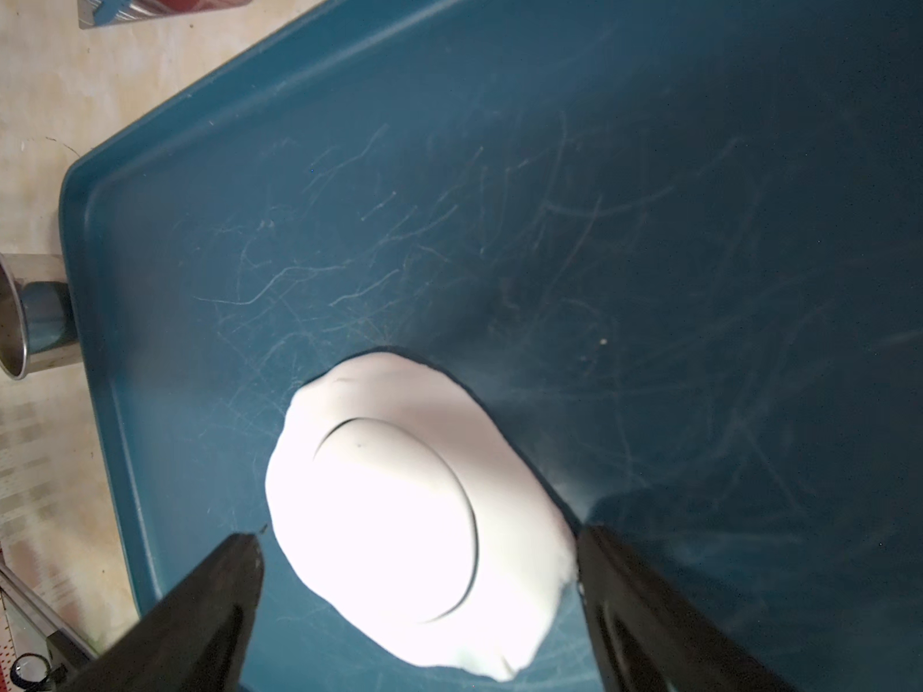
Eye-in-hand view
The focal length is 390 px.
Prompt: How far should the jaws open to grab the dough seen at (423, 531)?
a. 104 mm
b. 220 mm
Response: a

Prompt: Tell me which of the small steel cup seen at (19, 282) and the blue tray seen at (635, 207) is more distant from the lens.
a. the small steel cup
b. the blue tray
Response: a

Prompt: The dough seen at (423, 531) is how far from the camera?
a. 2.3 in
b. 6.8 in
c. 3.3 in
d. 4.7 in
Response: d

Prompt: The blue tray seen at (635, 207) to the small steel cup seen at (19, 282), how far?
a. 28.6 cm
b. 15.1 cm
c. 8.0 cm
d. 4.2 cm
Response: a

